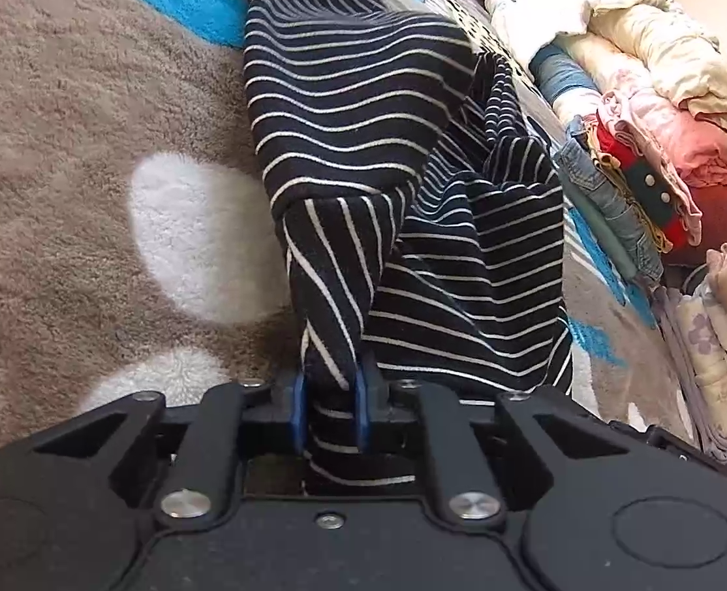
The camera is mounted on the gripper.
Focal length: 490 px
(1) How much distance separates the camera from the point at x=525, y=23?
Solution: 1008 mm
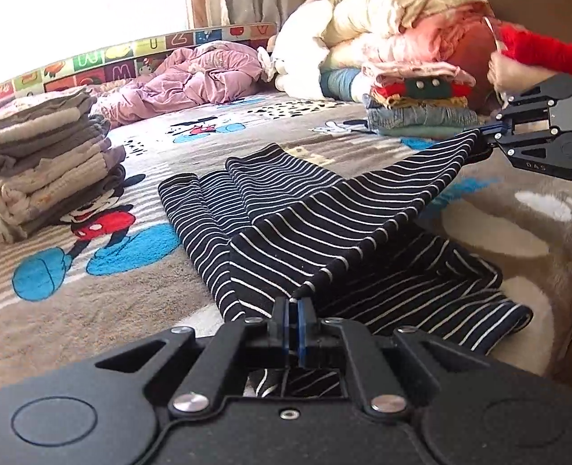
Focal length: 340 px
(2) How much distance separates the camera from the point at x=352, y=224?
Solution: 254 mm
